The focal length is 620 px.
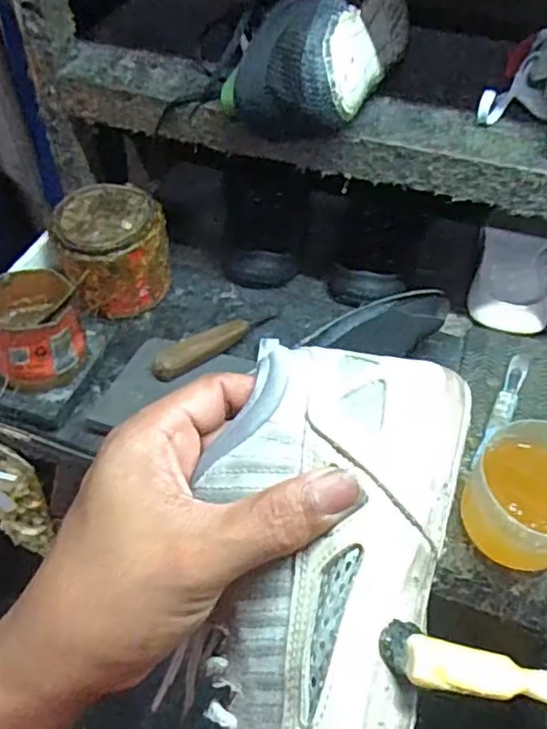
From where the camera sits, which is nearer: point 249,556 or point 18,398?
point 249,556

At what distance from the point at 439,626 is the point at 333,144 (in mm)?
409

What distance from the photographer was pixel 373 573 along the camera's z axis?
0.687ft

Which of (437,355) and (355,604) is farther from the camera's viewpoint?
(437,355)

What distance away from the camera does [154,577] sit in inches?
7.80

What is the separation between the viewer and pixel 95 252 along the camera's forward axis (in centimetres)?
56.9

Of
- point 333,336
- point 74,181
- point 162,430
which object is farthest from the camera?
point 74,181

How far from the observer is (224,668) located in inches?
8.98

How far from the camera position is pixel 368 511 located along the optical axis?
0.219 m

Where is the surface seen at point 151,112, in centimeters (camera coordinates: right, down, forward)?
(-10.7, -22.0, 55.1)

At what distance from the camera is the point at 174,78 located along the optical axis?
567mm

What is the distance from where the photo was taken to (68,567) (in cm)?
20.3

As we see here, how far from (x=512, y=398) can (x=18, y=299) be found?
0.451 metres

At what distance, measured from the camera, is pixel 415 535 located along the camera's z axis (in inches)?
8.59

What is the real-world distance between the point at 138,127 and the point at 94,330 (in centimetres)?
19.2

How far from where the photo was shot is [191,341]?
0.590 metres

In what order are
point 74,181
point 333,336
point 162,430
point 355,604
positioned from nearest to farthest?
point 355,604 < point 162,430 < point 333,336 < point 74,181

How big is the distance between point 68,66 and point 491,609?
591 millimetres

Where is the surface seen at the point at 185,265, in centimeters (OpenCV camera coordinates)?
(-9.8, -11.0, 69.4)

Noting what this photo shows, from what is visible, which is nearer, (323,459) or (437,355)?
(323,459)

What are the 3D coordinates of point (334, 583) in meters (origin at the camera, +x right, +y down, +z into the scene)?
(0.021, 0.075, 0.210)

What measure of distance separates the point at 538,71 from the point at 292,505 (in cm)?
46.3

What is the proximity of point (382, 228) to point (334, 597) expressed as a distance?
22.37 inches
